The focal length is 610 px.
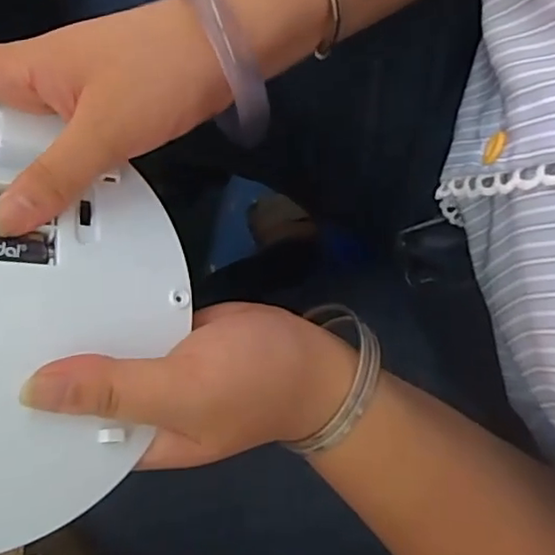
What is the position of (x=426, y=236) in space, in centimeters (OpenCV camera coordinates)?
(8.3, -2.5, 36.2)

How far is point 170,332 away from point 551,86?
14.7cm

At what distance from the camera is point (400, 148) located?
410 mm

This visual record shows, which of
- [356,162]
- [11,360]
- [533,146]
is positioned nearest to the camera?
[11,360]

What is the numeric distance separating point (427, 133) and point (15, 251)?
292 millimetres

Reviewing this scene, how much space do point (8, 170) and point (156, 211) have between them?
0.060 metres

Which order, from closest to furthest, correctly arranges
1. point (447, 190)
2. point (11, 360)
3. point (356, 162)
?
point (11, 360) → point (447, 190) → point (356, 162)

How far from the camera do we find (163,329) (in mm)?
214

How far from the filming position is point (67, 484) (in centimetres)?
18.4

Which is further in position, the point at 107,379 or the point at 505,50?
the point at 505,50

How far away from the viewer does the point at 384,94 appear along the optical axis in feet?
1.308

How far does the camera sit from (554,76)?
197 millimetres

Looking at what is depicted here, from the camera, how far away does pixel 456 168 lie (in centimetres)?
24.5

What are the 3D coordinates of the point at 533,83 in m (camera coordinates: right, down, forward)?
(0.080, -0.063, 0.202)

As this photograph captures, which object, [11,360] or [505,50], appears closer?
[11,360]

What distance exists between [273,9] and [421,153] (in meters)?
0.215

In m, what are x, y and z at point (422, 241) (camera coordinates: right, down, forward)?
(0.081, -0.023, 0.365)

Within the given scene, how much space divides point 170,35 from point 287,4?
49 mm

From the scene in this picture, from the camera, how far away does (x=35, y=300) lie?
19.4cm

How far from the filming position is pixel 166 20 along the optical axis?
0.201 metres

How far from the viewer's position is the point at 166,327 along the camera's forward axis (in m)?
0.216

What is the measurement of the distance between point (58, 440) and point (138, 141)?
101 millimetres
